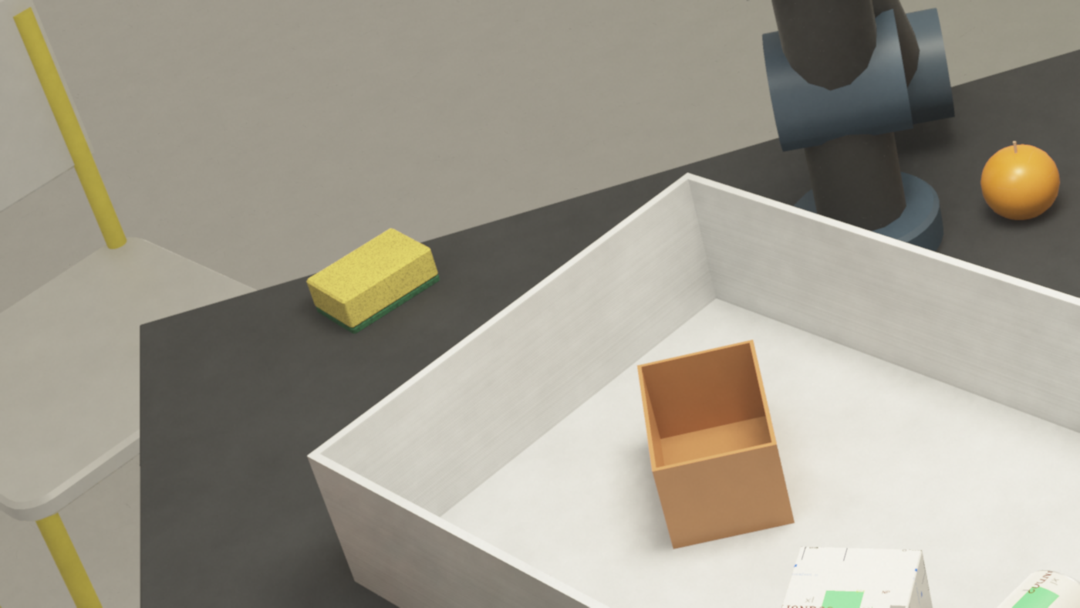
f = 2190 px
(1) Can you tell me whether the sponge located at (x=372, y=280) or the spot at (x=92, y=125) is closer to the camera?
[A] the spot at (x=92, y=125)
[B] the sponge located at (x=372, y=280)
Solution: B
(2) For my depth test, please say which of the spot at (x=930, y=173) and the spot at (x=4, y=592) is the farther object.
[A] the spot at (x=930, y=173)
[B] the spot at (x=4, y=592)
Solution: B
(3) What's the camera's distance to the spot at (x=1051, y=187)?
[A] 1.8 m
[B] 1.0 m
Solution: A
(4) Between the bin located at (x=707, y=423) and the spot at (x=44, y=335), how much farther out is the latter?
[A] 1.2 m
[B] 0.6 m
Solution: A
